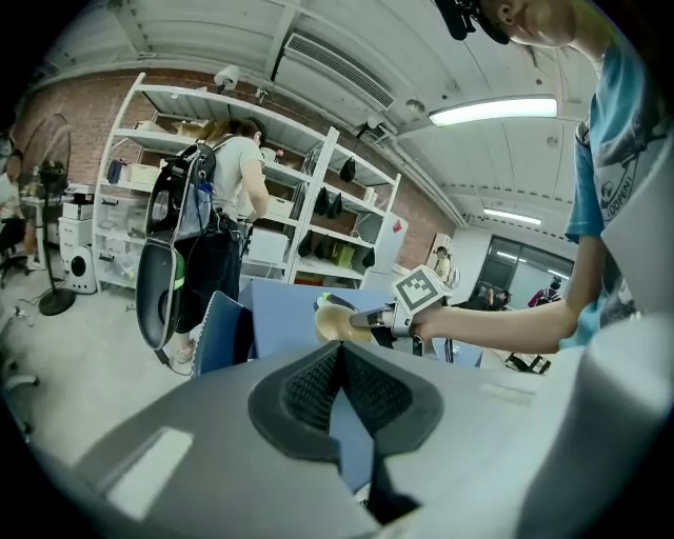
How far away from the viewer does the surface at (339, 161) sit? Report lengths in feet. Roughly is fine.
5 feet.
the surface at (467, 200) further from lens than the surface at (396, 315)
yes
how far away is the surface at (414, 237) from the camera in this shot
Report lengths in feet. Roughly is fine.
I'd say 11 feet.
